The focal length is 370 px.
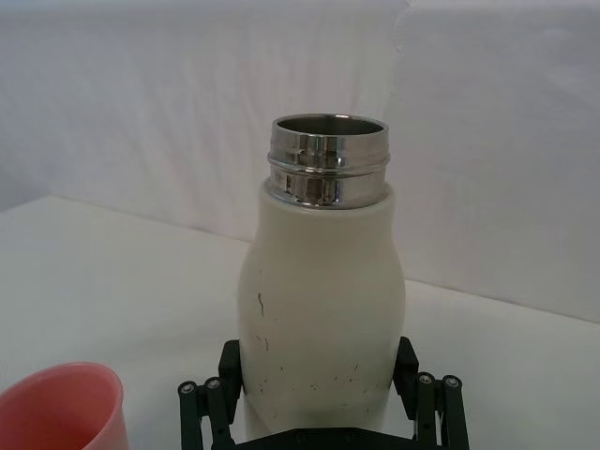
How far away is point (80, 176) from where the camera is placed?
597mm

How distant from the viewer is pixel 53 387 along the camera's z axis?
20.6 centimetres

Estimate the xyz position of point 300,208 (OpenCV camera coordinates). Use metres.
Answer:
(-0.001, -0.007, 0.115)

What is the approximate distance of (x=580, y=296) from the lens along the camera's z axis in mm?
367

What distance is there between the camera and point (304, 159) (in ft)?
0.366

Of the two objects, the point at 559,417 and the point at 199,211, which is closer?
the point at 559,417

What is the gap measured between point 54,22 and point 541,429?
68.5 centimetres

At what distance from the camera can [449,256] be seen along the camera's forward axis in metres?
0.405

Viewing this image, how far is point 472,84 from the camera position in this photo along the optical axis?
0.326m

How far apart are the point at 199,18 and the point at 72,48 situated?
0.213 metres

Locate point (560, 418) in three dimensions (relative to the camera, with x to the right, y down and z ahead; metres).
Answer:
(0.193, 0.141, 0.274)

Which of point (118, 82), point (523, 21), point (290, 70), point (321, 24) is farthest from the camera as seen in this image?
point (118, 82)

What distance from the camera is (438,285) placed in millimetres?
427

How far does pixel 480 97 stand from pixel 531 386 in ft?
0.824

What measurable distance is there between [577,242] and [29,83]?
739 mm

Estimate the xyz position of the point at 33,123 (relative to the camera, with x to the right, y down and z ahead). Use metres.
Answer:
(-0.432, -0.172, 0.586)

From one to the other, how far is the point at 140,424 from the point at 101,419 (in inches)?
2.28

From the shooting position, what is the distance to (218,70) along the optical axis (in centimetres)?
41.8

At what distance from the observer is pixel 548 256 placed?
0.363 m

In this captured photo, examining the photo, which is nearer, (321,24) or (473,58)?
(473,58)

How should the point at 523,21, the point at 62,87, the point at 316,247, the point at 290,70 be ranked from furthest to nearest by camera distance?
the point at 62,87
the point at 290,70
the point at 523,21
the point at 316,247

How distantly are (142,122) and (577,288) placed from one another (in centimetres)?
54.7

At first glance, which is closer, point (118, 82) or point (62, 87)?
point (118, 82)
